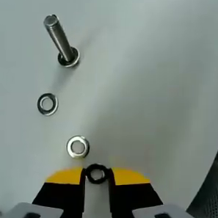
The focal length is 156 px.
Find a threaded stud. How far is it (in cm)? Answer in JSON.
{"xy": [59, 38], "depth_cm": 9.4}
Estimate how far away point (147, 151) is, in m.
0.125
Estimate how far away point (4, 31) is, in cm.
15.2
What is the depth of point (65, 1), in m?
0.153
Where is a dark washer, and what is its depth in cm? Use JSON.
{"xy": [95, 175], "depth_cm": 12.4}
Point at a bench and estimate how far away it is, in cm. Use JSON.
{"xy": [158, 31], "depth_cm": 14.1}
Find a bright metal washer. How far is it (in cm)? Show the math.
Location: (78, 145)
Edge pixels: (66, 147), (89, 147)
Apparent size = 89 - 66 = 23 px
Physical size ~ 2.0 cm
Depth = focal length * physical size / apparent size = 156 * 2.0 / 23 = 13.6 cm
